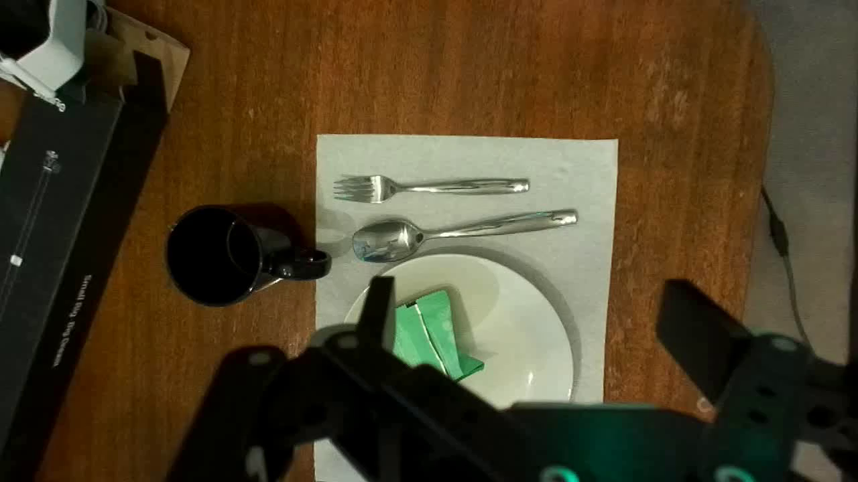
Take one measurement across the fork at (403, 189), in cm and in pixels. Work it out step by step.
Physical size ≈ 17.9 cm
Edge pixels: (335, 189), (528, 189)
Size in the image = 528 - 335 = 193 px
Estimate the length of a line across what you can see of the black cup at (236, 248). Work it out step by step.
Physical size ≈ 11.7 cm
Edge pixels: (167, 269), (299, 230)
Size in the image = √((299 - 167)² + (269 - 230)²) = 138 px
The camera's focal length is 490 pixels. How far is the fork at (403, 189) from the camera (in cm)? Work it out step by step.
Depth = focal length × physical size / size in the image = 490 × 17.9 / 193 = 45.4 cm
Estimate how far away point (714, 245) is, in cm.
44.7
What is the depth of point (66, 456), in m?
0.536
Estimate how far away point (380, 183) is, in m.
0.460
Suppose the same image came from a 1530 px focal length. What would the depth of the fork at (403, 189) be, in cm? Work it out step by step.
Depth = focal length × physical size / size in the image = 1530 × 17.9 / 193 = 141.9 cm
